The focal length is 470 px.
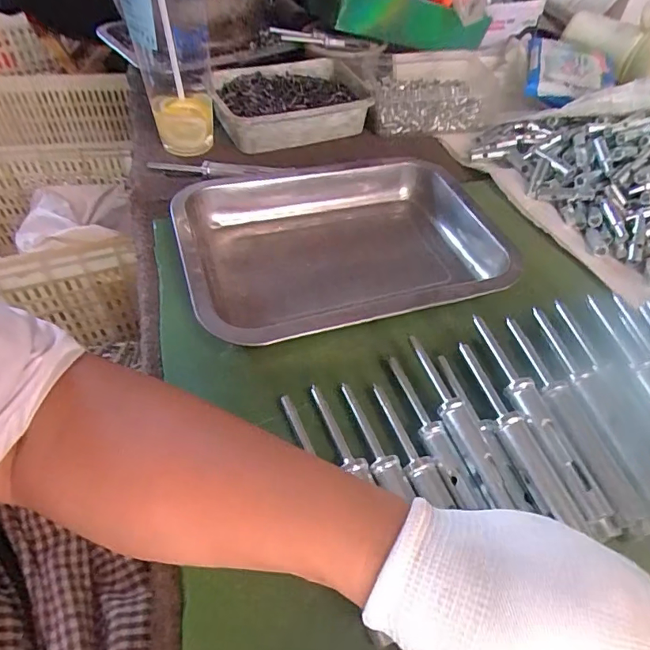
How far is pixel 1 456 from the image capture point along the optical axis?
24.7 centimetres

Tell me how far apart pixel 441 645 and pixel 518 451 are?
0.462 feet

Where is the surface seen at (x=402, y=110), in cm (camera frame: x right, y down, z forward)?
(9.1, -25.2, 55.6)

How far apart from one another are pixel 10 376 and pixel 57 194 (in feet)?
3.232

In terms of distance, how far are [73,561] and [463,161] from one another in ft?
1.763

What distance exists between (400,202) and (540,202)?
143 mm

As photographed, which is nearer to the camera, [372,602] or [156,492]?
[372,602]

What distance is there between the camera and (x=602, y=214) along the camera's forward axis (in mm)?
463

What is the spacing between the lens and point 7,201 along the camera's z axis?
3.755 ft

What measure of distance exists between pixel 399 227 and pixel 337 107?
0.175 metres

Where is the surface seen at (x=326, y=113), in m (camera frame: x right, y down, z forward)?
(0.001, -0.236, 0.529)

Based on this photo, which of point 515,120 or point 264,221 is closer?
point 264,221

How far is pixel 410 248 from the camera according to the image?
43.6 centimetres

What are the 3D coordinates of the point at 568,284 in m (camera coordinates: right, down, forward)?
(0.209, -0.035, 0.406)

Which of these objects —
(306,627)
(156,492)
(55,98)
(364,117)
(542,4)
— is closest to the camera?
(156,492)

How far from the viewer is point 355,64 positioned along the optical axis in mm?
614

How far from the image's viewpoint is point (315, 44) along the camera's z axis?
64.0cm

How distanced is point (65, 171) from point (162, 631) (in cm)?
116.3

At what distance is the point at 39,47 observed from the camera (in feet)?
6.006

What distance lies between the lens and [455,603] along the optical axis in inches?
6.50

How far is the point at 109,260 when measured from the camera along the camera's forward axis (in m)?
0.880

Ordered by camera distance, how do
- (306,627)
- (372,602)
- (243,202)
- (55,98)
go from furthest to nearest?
(55,98)
(243,202)
(306,627)
(372,602)

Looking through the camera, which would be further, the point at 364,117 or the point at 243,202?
the point at 364,117
